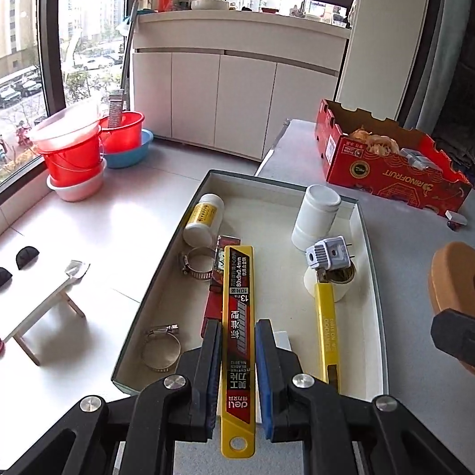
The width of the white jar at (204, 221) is 3.3 centimeters.
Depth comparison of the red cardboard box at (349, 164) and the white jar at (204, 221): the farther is the red cardboard box.
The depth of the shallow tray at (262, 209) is 35.4 centimeters.
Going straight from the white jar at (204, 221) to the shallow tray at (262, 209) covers 10.5 centimeters.
